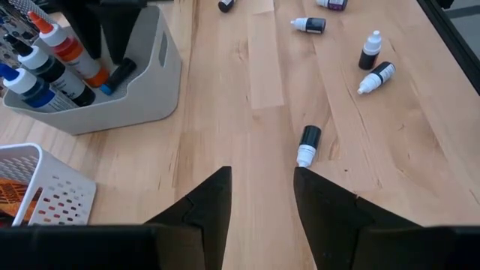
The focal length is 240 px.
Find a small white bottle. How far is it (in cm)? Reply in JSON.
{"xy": [312, 132], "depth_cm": 25.5}
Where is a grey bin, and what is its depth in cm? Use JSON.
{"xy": [142, 102], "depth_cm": 28.8}
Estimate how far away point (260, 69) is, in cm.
33.5
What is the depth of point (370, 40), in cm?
27.0
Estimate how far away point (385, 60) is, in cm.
30.0
